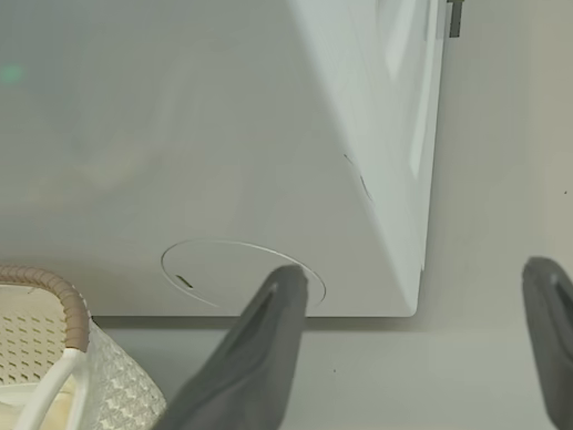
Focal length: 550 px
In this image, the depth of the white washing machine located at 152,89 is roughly 245 mm.
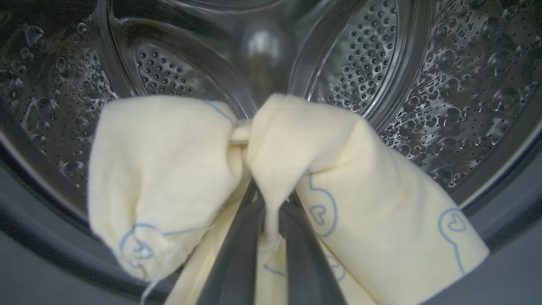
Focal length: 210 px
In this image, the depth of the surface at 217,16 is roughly 310 mm.
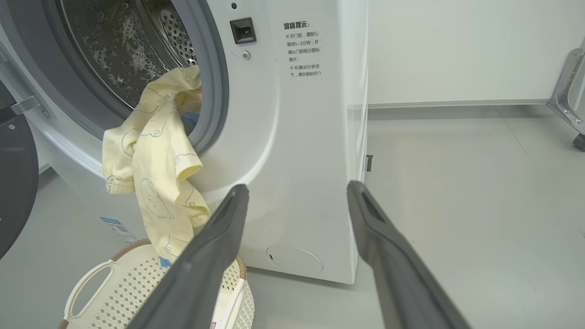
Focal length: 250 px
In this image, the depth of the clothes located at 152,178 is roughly 362 mm.
